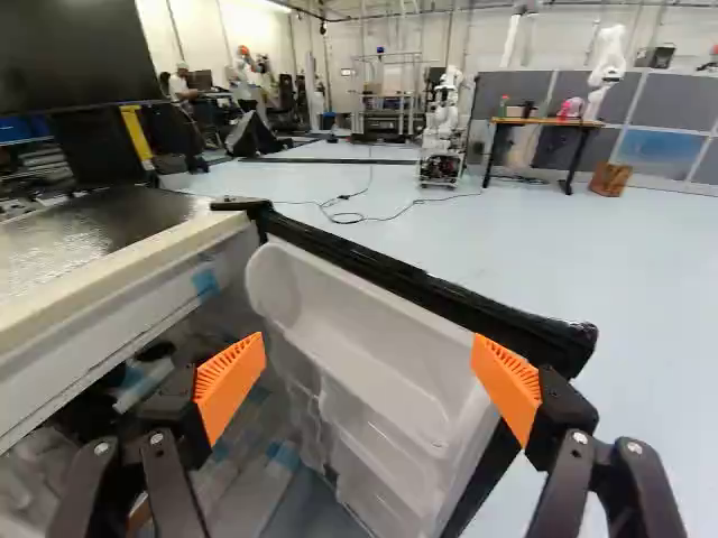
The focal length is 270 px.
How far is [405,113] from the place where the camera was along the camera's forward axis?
5.486 meters

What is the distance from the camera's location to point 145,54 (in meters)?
2.655

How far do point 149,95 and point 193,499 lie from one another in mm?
4324

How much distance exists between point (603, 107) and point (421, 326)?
4.062m

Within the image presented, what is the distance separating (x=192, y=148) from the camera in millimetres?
3760

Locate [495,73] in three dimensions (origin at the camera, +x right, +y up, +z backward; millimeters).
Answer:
(1371, 2266, -2887)

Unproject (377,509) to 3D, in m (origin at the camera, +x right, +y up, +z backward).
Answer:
(0.017, -0.524, -0.606)

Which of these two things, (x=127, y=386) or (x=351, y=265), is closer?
(x=351, y=265)

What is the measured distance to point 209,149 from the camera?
4932 millimetres

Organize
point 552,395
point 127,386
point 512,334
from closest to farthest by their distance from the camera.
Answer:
point 552,395, point 512,334, point 127,386

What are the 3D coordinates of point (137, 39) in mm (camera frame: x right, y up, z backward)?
(-2286, 2369, -2506)

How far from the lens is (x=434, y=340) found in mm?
293

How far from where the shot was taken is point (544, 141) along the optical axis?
3153 millimetres

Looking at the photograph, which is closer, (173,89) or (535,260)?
(535,260)

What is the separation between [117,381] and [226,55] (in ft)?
25.738

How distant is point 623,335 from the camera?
4.229 ft

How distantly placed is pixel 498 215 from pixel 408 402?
2.577 meters

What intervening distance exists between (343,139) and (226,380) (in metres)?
6.890

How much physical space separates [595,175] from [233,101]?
6.206 metres

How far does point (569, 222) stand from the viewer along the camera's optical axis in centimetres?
237.7

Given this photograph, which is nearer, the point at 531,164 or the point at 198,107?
the point at 531,164

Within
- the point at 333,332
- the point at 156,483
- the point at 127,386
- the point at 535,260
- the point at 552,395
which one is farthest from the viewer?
the point at 535,260

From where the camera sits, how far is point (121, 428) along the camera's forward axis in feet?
1.786
